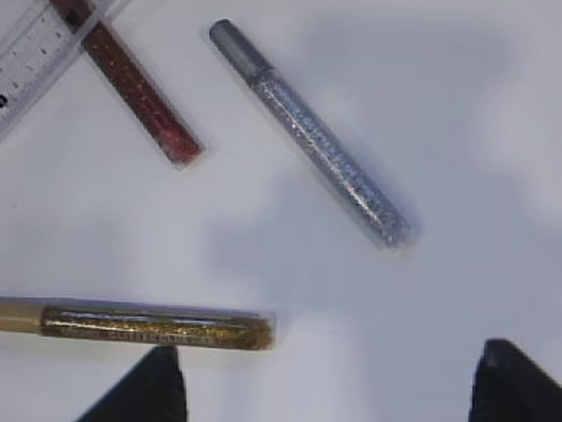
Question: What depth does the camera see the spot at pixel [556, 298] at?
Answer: Around 28.8 cm.

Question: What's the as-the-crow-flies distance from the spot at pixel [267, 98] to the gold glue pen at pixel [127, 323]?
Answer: Around 11.3 cm.

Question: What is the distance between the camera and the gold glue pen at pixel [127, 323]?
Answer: Around 30.5 cm.

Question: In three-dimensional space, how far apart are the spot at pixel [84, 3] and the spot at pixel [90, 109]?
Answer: Around 4.7 cm.

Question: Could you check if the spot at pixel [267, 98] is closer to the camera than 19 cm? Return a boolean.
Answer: False

